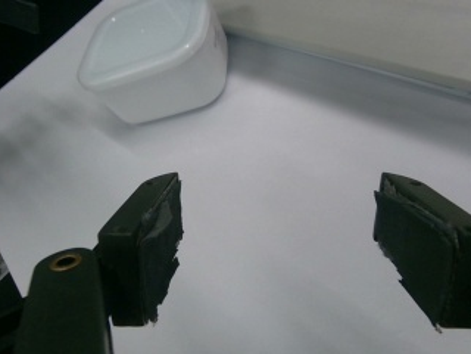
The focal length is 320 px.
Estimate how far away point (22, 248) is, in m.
0.285
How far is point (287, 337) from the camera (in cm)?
18.1
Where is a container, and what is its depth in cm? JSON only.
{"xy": [156, 56], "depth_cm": 25.0}
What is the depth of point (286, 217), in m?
0.217
